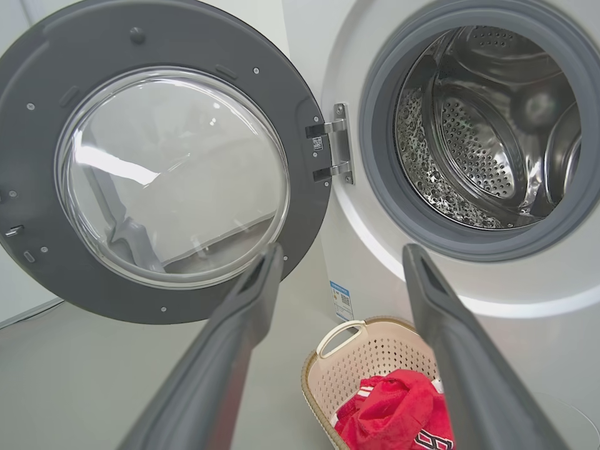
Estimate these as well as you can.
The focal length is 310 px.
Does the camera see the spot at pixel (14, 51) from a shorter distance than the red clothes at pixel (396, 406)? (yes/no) Yes
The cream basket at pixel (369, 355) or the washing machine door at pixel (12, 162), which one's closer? The washing machine door
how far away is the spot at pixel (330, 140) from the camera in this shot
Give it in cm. 54.6 cm
